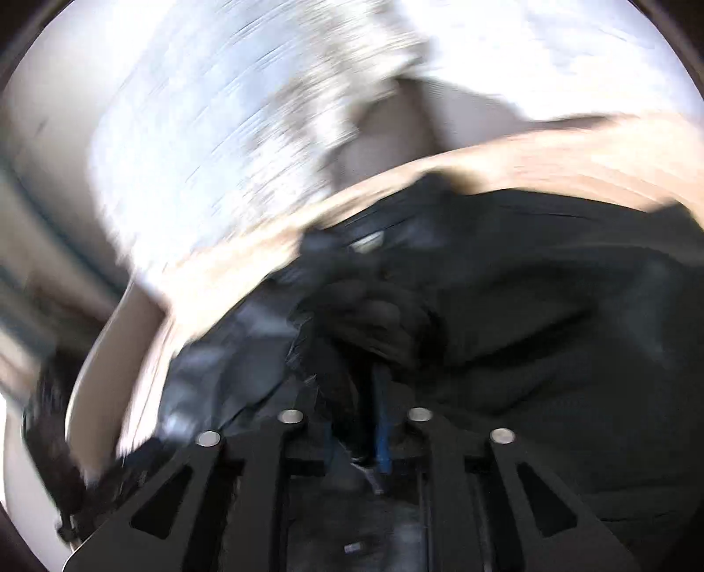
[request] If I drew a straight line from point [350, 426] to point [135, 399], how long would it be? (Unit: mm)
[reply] ~484 mm
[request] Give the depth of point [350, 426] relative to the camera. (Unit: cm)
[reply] ~8.6 cm
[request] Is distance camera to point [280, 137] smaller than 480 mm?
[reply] Yes
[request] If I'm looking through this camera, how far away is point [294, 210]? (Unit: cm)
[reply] ~31.2 cm
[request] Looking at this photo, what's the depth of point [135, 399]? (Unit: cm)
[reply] ~34.4 cm
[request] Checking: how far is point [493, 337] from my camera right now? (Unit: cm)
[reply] ~13.9 cm
